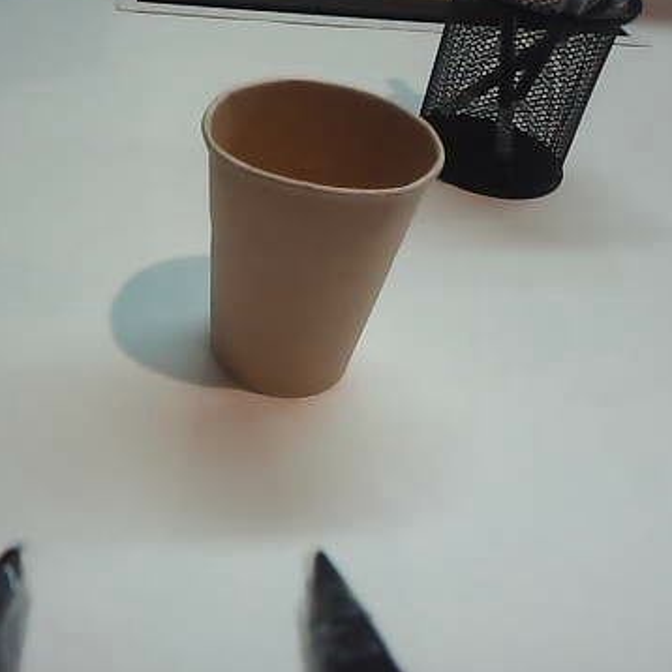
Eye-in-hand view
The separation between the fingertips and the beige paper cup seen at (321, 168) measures 230mm.
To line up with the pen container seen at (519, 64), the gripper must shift right.
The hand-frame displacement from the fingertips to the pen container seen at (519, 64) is 132mm to the right, 40mm down and 325mm forward.
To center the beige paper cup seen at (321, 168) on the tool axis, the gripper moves 34mm to the right and 47mm down.
